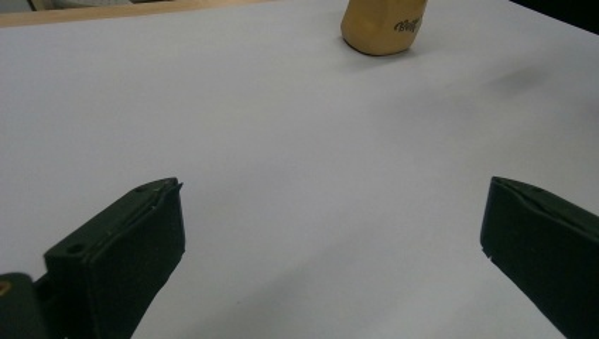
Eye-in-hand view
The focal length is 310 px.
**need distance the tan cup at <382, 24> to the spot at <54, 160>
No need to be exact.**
29 centimeters

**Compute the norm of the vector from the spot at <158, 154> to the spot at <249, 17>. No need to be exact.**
24 centimeters

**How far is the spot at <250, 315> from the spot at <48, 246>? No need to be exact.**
10 centimeters

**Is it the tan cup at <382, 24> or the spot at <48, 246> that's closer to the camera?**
the spot at <48, 246>

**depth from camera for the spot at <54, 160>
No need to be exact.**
18 centimeters

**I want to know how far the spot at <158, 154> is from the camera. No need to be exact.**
20 centimeters

